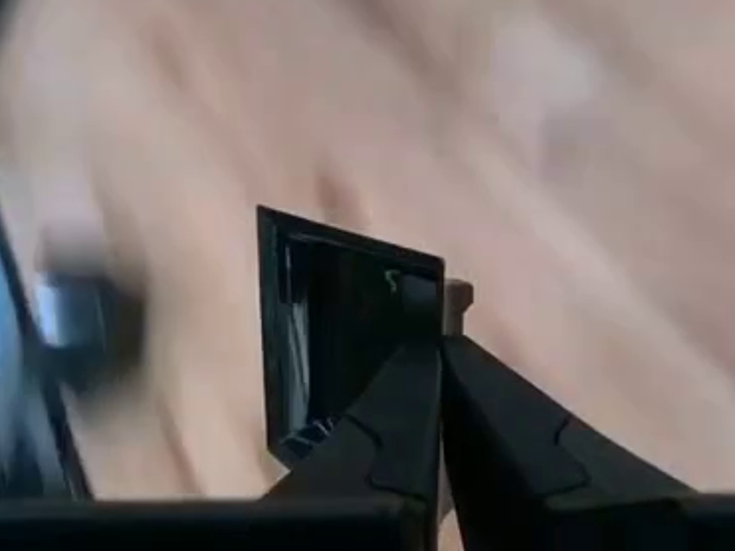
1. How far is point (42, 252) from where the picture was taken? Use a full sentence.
The z-distance from the camera to point (42, 252) is 467 mm.
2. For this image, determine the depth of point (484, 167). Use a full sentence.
From the lens, point (484, 167) is about 233 mm away.
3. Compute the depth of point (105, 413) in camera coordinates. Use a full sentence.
The distance from the camera to point (105, 413) is 392 mm.
